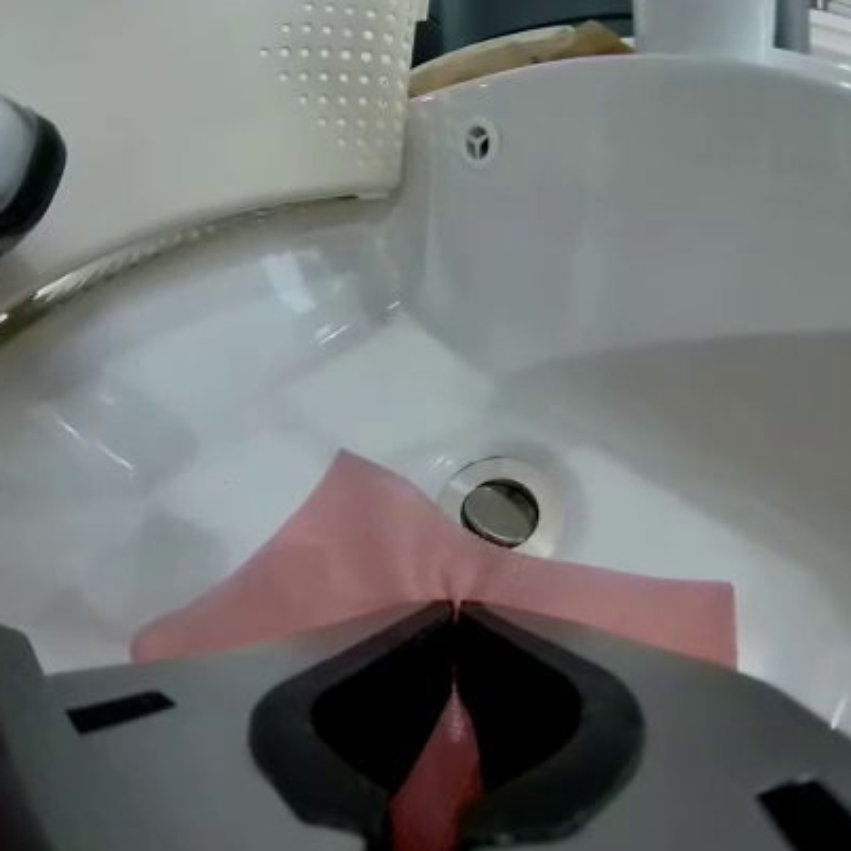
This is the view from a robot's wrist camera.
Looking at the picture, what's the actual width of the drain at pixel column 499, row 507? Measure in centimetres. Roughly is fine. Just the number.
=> 6
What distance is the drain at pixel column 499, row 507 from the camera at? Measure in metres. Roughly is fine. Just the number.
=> 0.15
